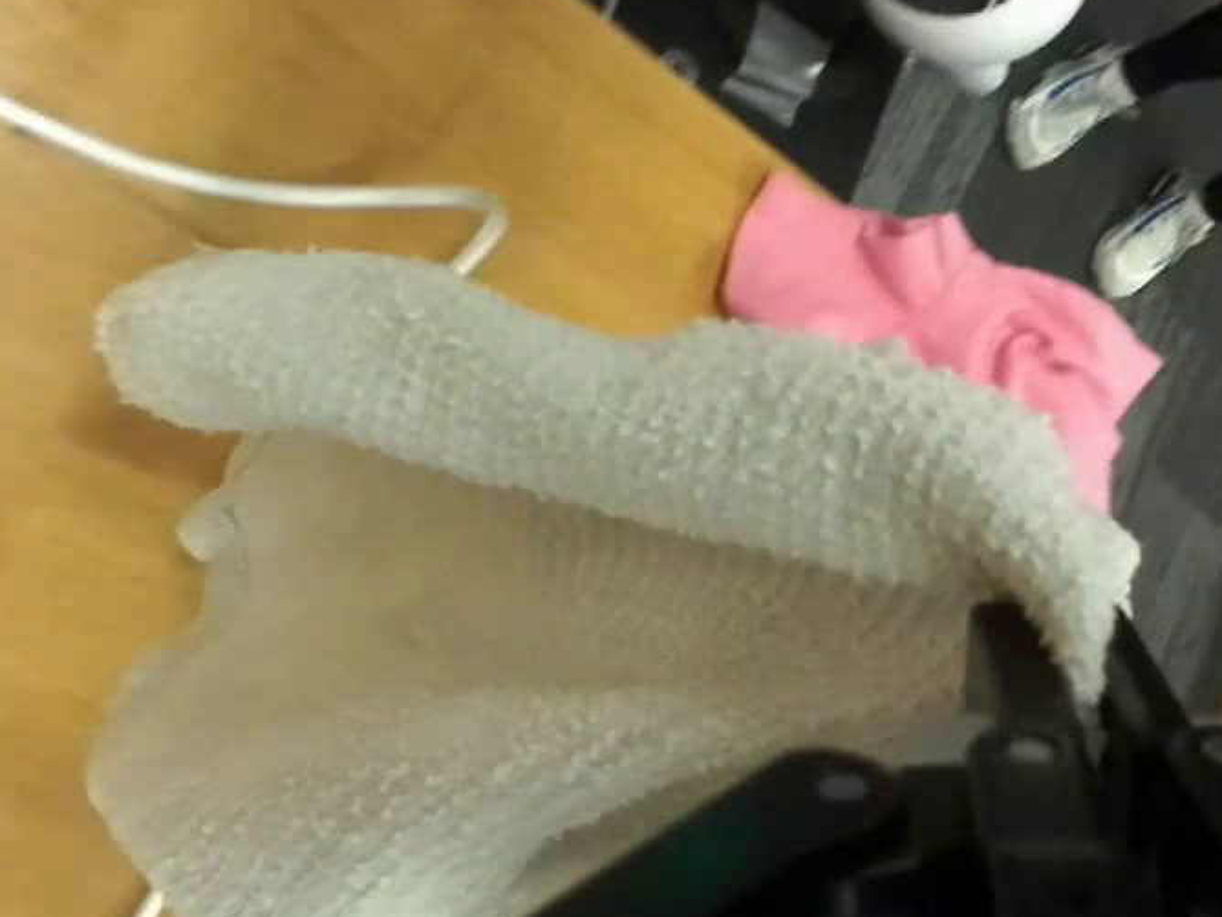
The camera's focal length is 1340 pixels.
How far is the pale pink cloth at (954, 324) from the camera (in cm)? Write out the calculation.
Actual span ≈ 16.9 cm
Edge pixels: (745, 214), (1122, 413)
Span in the image = √((1122 − 745)² + (413 − 214)²) = 426 px
Distance = focal length × actual span ÷ span in the image = 1340 × 16.9 ÷ 426 = 53.2 cm
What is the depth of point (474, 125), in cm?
46.2
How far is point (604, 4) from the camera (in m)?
0.54
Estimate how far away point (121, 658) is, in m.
0.41
